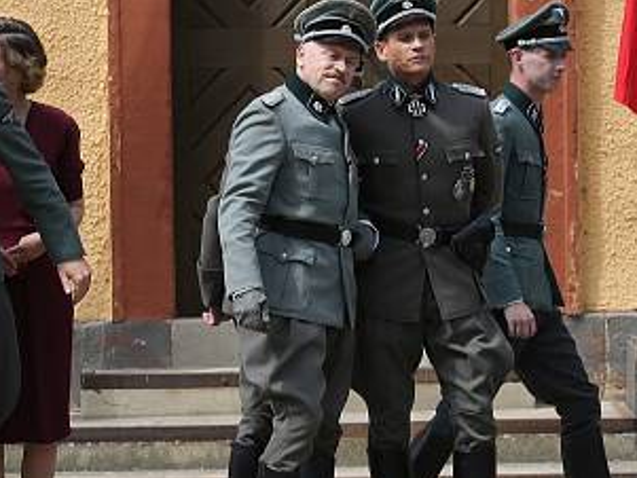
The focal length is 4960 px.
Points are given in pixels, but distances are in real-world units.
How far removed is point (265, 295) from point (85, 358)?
5.80 m

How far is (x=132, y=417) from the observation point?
19895 mm

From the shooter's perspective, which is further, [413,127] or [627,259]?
[627,259]

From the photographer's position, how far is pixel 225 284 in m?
15.2

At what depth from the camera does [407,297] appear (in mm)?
15171

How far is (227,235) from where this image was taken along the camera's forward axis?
14795mm

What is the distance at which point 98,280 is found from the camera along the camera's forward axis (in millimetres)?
20576

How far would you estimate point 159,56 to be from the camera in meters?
20.5

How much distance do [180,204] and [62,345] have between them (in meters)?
5.39

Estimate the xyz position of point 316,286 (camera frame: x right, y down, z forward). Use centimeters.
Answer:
(-1, 14, 1490)

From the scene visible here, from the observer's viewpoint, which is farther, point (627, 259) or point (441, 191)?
point (627, 259)

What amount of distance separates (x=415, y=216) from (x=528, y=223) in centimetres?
104

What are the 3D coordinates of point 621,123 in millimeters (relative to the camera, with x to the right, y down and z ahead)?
(1261, -481, 20649)

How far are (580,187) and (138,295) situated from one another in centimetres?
189

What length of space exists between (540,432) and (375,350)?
4.31m

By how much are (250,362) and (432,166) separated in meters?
0.83

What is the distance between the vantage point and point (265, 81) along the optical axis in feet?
69.3

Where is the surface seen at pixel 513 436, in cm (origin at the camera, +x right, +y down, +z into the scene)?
(76, 78, 1943)

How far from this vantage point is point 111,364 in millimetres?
20474

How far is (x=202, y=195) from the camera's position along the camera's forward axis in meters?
21.1

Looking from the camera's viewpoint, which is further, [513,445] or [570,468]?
[513,445]
